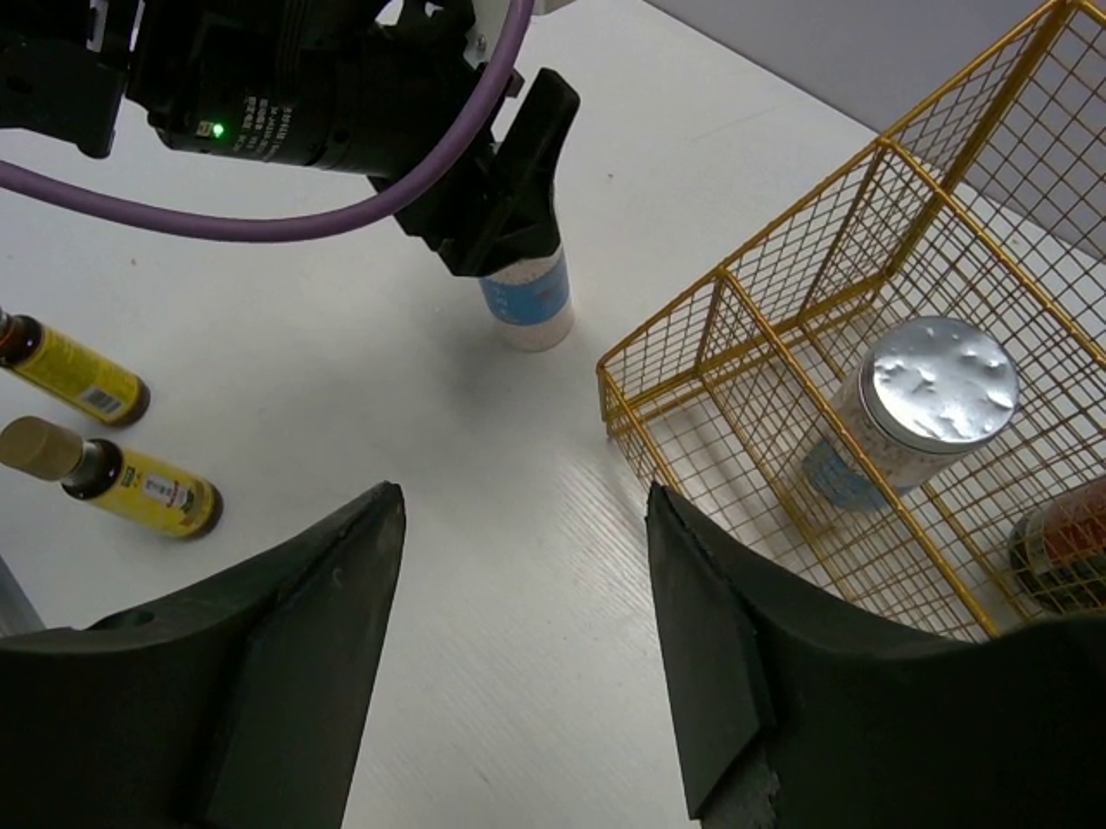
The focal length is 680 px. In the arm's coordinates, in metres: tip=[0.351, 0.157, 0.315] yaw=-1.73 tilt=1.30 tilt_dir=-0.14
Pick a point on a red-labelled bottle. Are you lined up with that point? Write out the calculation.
Red-labelled bottle: pixel (1058, 548)
Spot straight below the gripper: (588, 644)
Error right in the image ≈ 0.232 m
Error up in the image ≈ 0.032 m
Image right, in the arm's axes = (cos(yaw), sin(yaw)) = (cos(-1.73), sin(-1.73)) = (-0.159, -0.987)
Image up, in the arm's axes = (-sin(yaw), cos(yaw)) = (0.987, -0.159)
Move = error right × image right + error up × image up = 0.232 × (-0.159, -0.987) + 0.032 × (0.987, -0.159) = (-0.005, -0.234) m
New position = tip + move = (0.351, 0.157) + (-0.005, -0.234) = (0.346, -0.077) m
Length of the move = √((-0.005)² + (-0.234)²) = 0.234 m
Lined up (within 0.02 m)? 0.234 ≥ 0.02, so no
